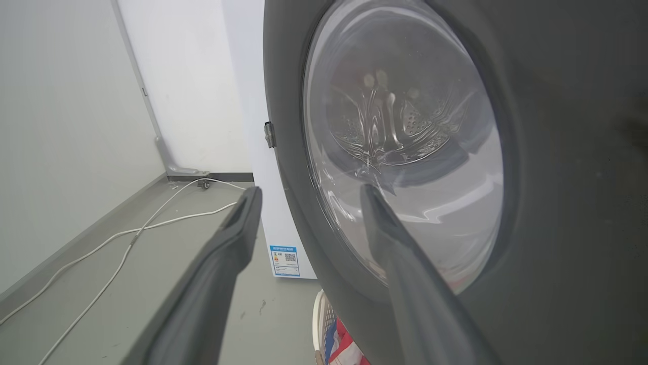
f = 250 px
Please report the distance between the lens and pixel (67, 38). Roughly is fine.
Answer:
0.76 meters
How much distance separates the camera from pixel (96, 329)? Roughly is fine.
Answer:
0.61 meters
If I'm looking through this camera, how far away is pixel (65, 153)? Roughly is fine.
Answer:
0.78 meters
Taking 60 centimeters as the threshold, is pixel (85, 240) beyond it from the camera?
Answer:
Yep
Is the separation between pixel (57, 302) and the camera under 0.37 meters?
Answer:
Nope
